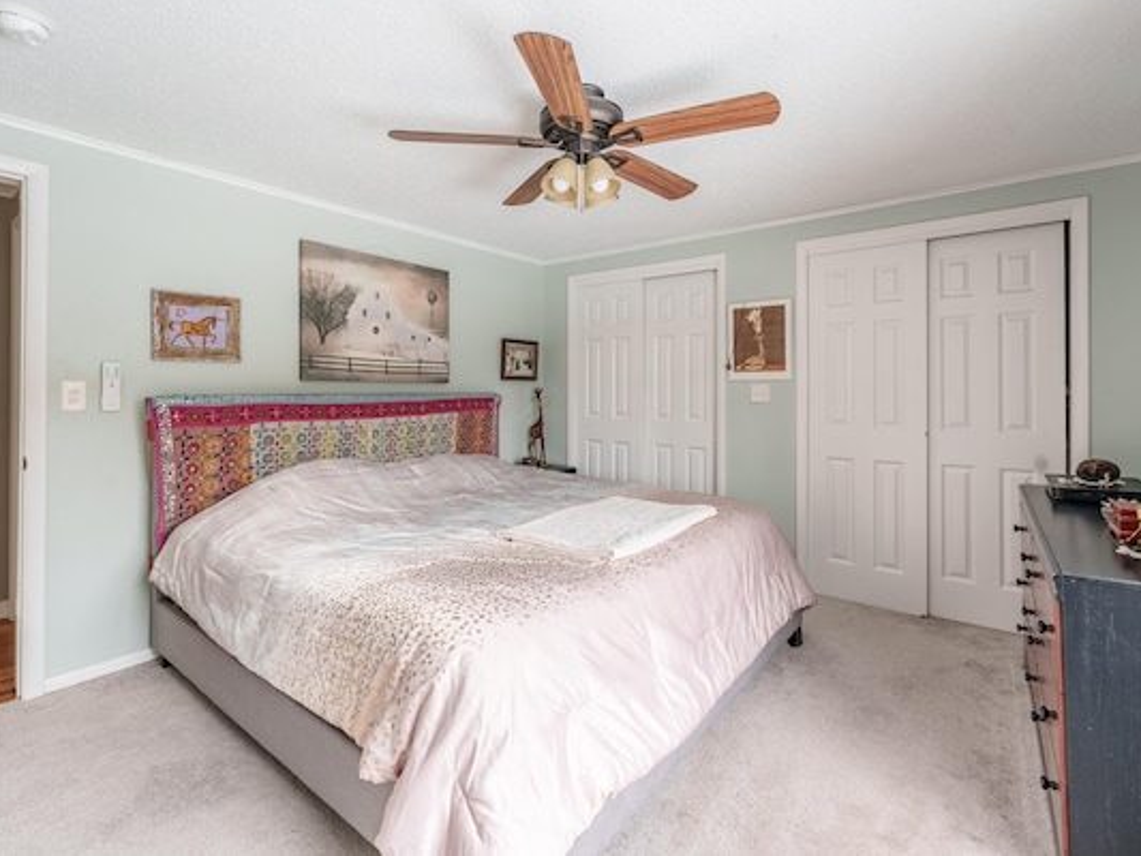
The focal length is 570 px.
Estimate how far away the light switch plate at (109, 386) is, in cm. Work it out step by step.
Edge pixels: (111, 361), (110, 412)
True size ~ 22.4 cm
Apparent size = sqrt((111 - 110)**2 + (412 - 361)**2) = 51 px
Depth = focal length * true size / apparent size = 570 * 22.4 / 51 = 250.4 cm
